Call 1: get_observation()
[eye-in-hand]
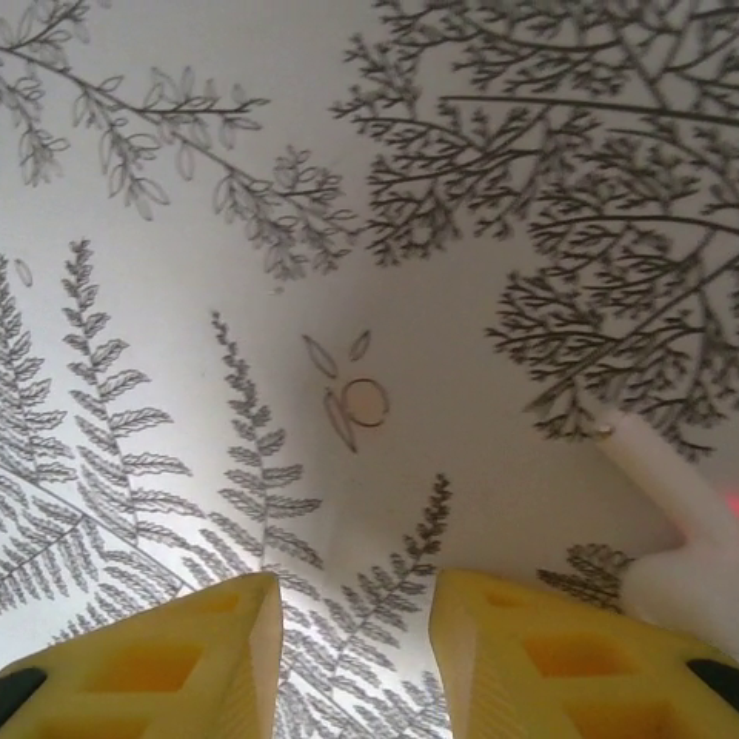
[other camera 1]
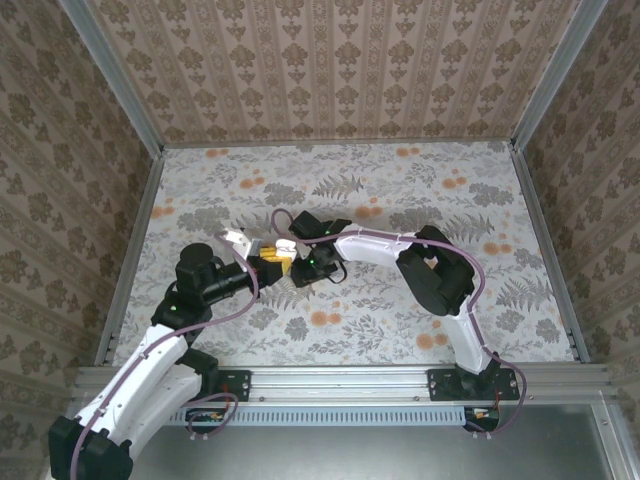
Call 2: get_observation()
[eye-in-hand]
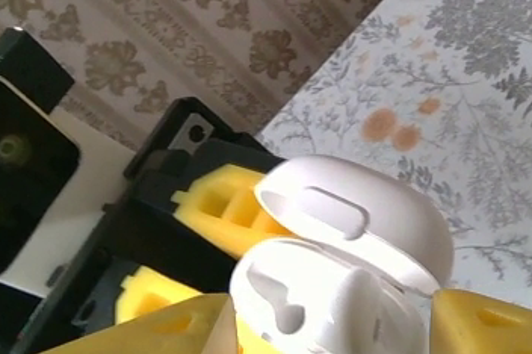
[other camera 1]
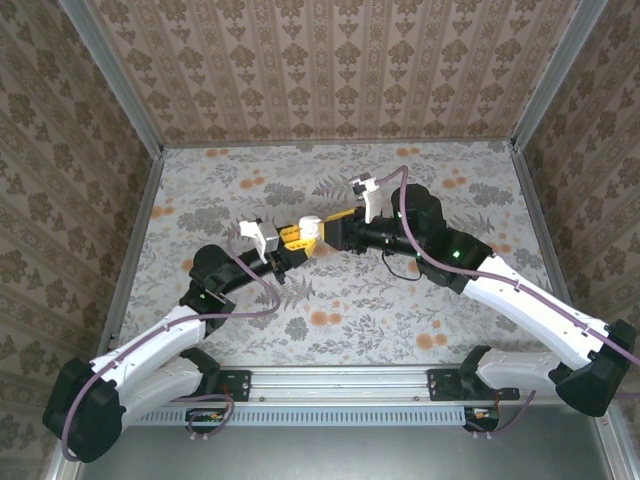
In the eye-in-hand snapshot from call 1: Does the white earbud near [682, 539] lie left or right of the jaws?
right
